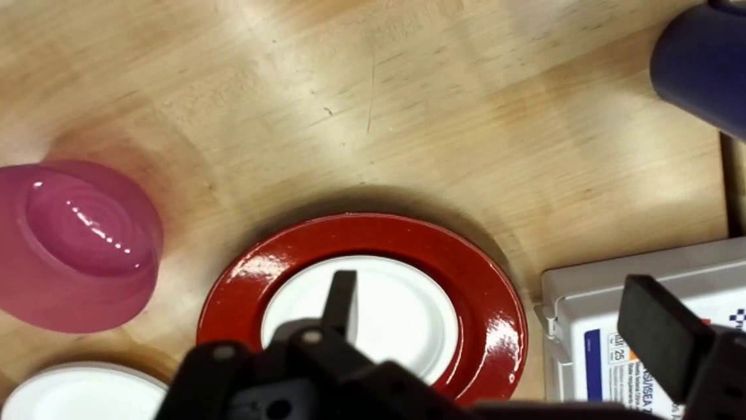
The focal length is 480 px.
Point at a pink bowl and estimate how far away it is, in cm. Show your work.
Pixel: (74, 229)
Edges: (72, 160), (72, 332)
Span in the image = 332 - 160 = 172 px
Physical span ≈ 11.5 cm
Distance = focal length · physical span / span in the image = 480 · 11.5 / 172 = 32.1 cm
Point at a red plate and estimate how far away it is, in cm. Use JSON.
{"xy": [480, 377], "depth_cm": 40.0}
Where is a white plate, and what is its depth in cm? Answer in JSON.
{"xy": [407, 323], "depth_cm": 38.0}
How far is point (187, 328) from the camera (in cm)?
37.8
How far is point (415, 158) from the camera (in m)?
0.330
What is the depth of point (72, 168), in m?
0.300
